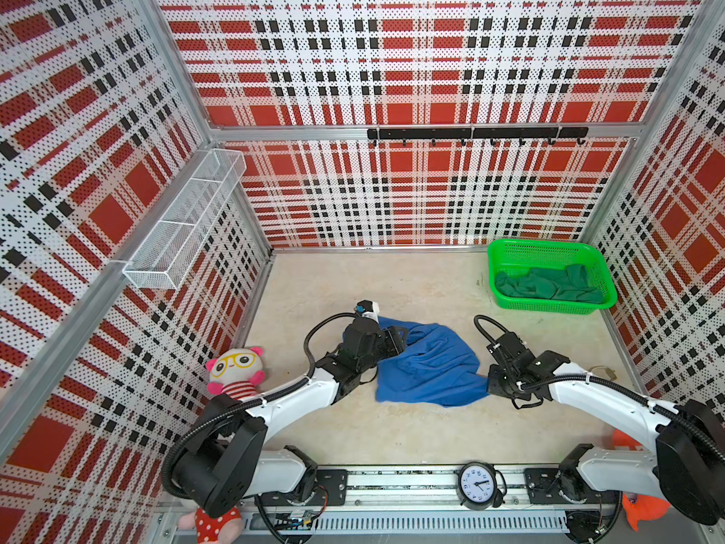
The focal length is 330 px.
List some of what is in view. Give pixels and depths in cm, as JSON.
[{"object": "green tank top", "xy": [570, 284], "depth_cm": 110.9}, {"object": "green plastic basket", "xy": [505, 256], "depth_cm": 114.5}]
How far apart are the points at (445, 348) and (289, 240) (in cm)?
72.5
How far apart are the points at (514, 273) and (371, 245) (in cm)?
53.8
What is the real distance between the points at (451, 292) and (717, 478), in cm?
77.5
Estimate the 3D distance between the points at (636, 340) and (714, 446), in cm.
66.5
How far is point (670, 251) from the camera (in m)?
0.851
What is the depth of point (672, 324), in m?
0.848
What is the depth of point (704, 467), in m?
0.412
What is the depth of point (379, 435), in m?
0.824
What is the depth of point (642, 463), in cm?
51.4
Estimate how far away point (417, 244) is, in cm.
130.0
